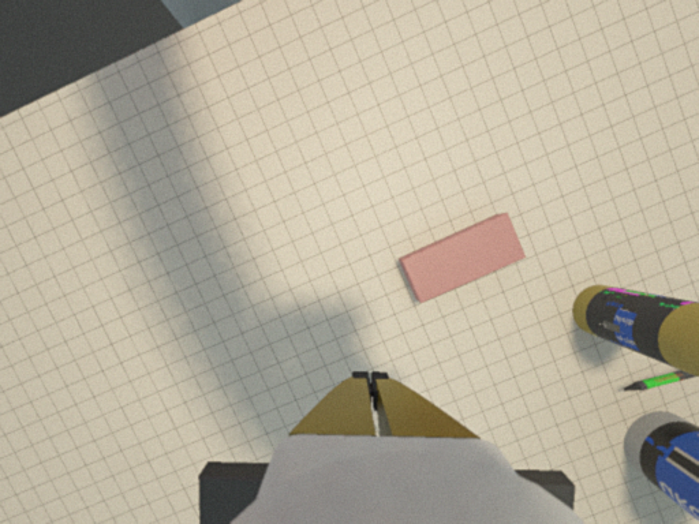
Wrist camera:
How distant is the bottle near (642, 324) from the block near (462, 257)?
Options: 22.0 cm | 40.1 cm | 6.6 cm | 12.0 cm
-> 12.0 cm
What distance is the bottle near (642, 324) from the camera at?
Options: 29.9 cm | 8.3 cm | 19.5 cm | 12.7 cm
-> 19.5 cm
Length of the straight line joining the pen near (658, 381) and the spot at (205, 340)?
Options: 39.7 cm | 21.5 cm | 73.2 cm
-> 39.7 cm
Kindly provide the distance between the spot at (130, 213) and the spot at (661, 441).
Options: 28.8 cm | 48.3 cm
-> 48.3 cm
